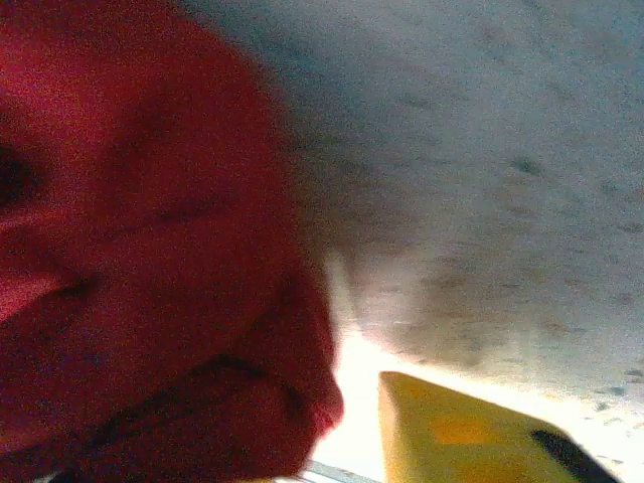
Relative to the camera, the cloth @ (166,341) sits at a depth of 7.1 cm.
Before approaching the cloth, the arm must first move 3.0 cm left and 2.5 cm up.
